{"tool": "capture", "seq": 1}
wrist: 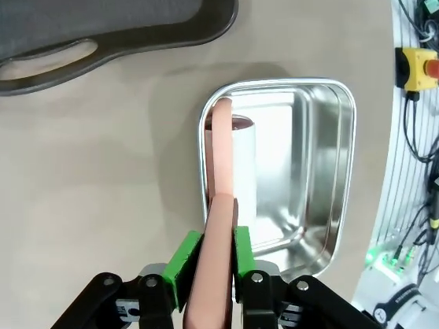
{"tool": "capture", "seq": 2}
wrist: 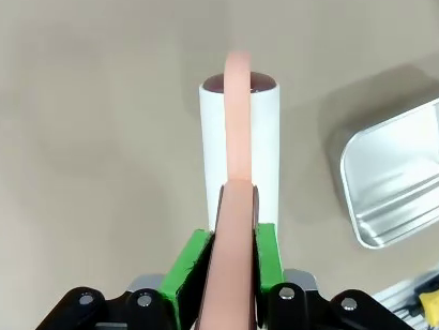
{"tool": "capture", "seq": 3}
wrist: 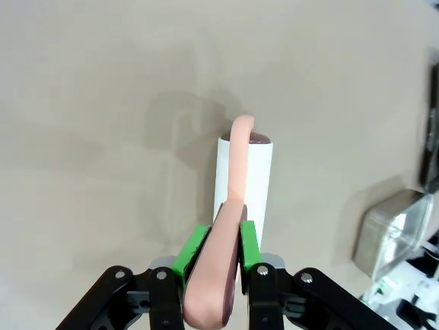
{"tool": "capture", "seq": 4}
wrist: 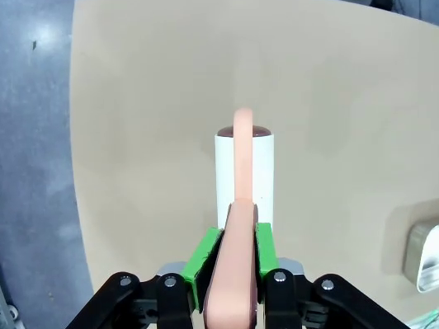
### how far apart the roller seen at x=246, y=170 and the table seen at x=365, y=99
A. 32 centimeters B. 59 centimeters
A.

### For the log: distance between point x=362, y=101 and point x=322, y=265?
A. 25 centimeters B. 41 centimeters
A.

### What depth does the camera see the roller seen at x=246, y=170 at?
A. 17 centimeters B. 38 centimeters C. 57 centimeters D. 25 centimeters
A.

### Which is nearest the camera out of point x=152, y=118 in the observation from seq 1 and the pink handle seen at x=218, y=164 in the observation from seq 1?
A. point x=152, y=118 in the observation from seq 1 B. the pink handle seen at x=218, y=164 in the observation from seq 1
B.

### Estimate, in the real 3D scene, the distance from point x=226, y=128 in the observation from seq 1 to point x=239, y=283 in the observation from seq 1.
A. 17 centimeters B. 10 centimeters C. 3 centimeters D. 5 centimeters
B.

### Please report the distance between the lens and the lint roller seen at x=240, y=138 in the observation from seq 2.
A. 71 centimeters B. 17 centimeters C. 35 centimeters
B.

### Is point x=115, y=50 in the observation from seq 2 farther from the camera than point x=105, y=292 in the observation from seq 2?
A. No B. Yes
A.

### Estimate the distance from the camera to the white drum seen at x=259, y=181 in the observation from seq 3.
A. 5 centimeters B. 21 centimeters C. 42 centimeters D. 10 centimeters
B.

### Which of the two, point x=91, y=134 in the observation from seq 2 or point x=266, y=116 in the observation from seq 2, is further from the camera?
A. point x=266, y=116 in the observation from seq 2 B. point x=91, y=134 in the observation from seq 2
B.

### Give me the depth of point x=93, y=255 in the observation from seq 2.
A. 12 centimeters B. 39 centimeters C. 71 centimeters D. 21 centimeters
B.

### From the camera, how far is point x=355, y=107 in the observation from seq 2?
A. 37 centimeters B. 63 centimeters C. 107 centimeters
A.

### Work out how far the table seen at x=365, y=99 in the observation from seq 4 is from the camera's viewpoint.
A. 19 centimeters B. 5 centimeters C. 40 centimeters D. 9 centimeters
C.

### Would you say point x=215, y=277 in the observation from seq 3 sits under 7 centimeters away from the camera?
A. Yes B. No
B.

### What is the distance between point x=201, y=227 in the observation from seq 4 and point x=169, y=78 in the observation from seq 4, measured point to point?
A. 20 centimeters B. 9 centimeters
A.

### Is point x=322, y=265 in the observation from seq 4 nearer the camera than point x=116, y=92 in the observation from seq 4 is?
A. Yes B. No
B.

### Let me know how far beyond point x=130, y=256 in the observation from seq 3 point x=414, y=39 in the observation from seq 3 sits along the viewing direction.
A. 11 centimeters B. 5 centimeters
A.

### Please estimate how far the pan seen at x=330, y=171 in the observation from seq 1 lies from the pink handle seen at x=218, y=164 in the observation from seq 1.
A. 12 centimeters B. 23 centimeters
A.

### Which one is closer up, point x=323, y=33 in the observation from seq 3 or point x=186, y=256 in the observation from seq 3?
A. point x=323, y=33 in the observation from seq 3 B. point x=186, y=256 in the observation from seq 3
B.

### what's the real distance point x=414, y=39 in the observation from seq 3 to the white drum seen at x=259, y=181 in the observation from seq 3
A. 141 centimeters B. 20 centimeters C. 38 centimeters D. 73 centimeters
C.

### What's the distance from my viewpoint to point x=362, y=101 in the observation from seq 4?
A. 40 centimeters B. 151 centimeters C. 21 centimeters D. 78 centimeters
A.

